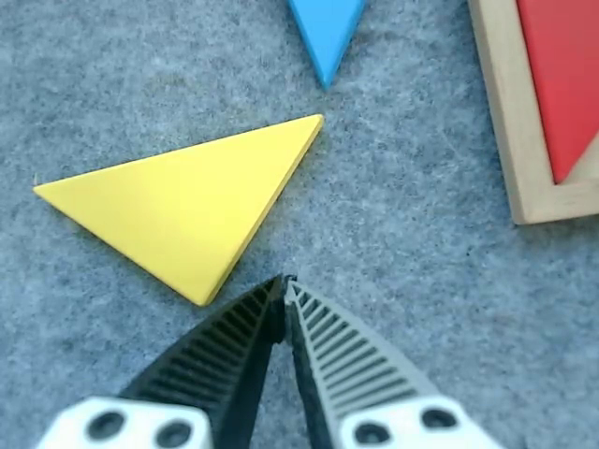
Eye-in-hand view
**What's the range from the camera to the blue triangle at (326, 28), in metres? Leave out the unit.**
0.123

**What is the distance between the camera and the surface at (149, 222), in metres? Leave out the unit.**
0.124

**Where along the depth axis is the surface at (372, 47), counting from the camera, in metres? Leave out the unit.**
0.130

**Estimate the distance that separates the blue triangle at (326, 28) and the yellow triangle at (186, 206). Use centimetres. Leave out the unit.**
6.6

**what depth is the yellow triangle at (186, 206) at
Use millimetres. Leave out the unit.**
124

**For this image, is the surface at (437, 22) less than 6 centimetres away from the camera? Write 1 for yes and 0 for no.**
0

